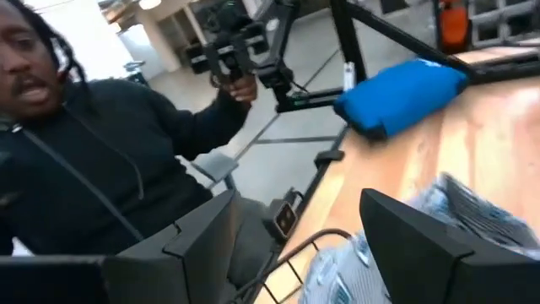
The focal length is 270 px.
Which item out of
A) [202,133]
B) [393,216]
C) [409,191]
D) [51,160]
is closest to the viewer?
[393,216]

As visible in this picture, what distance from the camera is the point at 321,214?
1.472ft

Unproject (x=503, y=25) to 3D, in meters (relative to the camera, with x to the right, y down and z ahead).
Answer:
(1.879, -1.028, 2.170)

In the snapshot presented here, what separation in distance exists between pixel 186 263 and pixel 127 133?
1.903 feet

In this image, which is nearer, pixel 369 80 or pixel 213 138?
pixel 369 80

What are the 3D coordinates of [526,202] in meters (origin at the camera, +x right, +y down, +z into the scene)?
(0.310, 0.060, 0.325)

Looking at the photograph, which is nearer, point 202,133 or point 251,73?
point 251,73

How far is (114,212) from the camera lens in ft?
1.652

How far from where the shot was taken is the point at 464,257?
5.6cm

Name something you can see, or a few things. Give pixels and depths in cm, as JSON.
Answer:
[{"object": "dark hoodie", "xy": [76, 152], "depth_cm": 49.5}]

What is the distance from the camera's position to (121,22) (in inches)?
162.92

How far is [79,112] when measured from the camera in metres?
0.520

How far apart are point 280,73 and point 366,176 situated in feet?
1.481

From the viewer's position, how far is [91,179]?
1.625ft

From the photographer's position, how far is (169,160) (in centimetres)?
60.9

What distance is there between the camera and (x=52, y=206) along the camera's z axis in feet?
1.519

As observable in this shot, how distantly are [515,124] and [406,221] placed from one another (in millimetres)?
512

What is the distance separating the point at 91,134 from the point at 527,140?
737 millimetres
